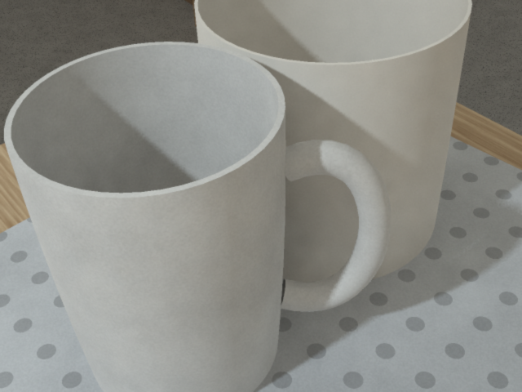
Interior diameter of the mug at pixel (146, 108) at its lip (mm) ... 72 millimetres
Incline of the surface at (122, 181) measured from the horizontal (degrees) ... 88°
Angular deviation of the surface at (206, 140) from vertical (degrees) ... 2°
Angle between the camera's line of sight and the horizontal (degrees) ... 40°
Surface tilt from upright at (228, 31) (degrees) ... 0°
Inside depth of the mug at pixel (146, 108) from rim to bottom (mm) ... 95 millimetres
